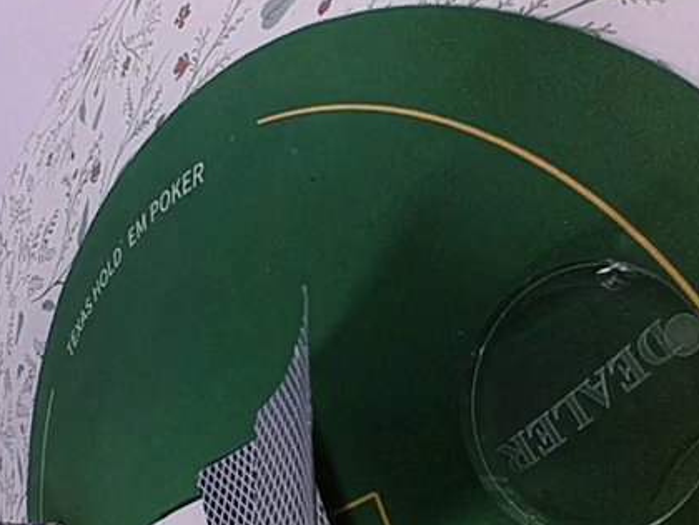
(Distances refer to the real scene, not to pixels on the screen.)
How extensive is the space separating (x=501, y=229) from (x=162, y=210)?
6.90 inches

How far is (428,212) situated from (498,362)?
4.8 centimetres

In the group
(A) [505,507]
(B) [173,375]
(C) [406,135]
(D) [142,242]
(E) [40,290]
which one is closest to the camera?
(A) [505,507]

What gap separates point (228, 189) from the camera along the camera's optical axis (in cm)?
22.3

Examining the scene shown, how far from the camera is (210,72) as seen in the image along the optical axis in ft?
0.85

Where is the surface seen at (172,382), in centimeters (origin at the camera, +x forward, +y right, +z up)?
(22.9, -7.5, -5.0)

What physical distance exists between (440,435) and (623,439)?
49 millimetres

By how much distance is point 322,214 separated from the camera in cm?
18.4

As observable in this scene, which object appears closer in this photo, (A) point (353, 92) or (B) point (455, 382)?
(B) point (455, 382)

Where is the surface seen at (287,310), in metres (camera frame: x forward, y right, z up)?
(0.188, -0.021, -0.016)

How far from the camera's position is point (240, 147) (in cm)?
22.4

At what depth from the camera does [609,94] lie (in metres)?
0.12

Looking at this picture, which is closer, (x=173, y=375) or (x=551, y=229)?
(x=551, y=229)

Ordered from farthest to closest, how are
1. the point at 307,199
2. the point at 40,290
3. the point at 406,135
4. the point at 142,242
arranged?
the point at 40,290, the point at 142,242, the point at 307,199, the point at 406,135

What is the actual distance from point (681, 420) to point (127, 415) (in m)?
0.24

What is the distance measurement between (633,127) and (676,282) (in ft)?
0.12

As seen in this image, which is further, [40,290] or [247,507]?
[40,290]

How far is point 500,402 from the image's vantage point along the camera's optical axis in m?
0.13

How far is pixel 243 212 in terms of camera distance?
214 millimetres

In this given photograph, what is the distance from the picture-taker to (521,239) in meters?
0.14

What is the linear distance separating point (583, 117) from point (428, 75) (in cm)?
5.3

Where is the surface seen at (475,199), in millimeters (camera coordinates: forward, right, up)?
(146, 33, 17)

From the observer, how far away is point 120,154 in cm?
31.8
